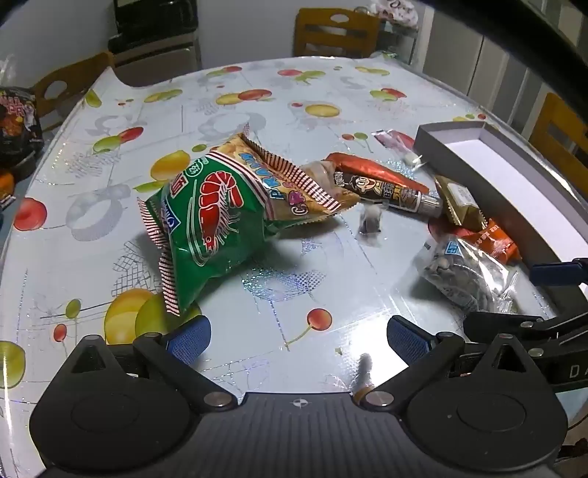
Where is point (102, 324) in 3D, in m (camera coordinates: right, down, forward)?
(-0.165, 0.060, 0.179)

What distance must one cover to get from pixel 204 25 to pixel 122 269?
1.41m

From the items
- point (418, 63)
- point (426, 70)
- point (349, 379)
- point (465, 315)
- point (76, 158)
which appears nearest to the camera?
point (349, 379)

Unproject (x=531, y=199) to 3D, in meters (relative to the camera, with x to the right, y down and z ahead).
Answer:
(0.336, -0.076, 0.293)

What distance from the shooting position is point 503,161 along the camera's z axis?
1.140ft

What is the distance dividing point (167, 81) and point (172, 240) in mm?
603

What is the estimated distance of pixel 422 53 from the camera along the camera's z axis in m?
1.34

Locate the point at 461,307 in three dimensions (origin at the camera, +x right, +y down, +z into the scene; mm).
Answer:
(131, 46, 196)

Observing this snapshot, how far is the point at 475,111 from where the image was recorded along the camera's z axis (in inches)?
17.13

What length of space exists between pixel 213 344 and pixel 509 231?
11.87 inches

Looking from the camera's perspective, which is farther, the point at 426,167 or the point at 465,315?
the point at 426,167

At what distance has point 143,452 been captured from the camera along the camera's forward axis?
3.6 centimetres

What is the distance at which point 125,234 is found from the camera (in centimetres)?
23.6

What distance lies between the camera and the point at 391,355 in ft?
0.58

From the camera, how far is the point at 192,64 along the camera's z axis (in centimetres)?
85.6

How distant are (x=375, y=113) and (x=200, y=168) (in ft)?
1.16

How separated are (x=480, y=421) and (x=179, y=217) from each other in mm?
177

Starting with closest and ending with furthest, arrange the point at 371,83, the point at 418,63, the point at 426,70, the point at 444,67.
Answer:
the point at 371,83 < the point at 418,63 < the point at 444,67 < the point at 426,70

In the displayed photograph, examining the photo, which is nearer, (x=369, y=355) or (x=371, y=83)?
(x=369, y=355)

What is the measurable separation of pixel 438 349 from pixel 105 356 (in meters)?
0.11

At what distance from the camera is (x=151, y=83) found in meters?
0.84

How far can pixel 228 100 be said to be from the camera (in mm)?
425
